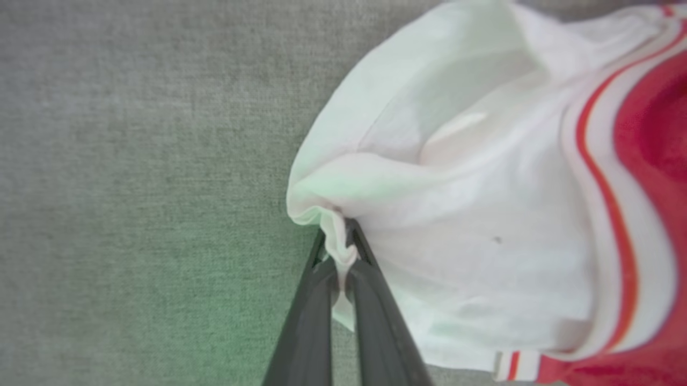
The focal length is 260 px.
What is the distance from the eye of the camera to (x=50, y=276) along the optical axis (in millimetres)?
99
